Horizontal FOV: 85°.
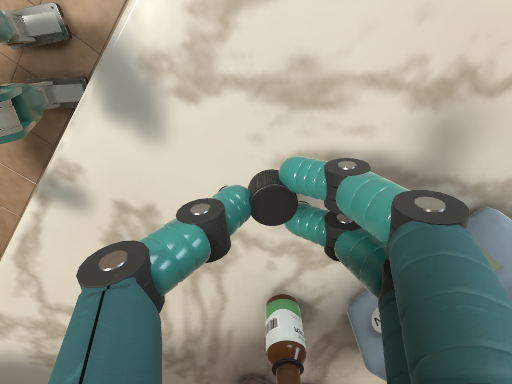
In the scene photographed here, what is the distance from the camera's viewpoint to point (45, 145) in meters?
1.055

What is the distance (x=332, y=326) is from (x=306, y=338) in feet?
0.091

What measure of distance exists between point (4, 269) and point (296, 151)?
0.814ft

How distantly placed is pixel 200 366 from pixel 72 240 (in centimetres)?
17.6

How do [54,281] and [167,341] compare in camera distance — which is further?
[167,341]

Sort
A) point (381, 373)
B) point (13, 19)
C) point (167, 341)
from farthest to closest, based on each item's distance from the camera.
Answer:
point (13, 19) > point (167, 341) > point (381, 373)

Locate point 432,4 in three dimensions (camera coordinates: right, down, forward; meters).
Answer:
(0.088, -0.094, 0.140)

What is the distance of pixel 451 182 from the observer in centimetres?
18.5

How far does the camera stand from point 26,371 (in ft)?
0.949

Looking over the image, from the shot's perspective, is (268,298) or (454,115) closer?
(454,115)

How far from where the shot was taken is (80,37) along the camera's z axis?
2.916ft

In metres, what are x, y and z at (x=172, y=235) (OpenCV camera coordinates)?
(-0.027, 0.014, 0.093)

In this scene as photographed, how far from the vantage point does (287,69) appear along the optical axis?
6.10 inches

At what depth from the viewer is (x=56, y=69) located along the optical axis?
933 millimetres

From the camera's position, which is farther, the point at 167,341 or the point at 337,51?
the point at 167,341

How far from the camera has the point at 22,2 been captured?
2.780ft

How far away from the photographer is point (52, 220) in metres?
0.203

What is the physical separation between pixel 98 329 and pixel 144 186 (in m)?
0.139

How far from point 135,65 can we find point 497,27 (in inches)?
7.55

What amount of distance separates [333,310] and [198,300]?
116mm

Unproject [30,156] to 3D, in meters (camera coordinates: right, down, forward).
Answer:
(-0.864, -0.136, 1.076)

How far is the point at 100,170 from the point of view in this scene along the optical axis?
18.4 centimetres

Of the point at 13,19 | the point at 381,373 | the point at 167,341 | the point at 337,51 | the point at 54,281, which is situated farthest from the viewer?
the point at 13,19
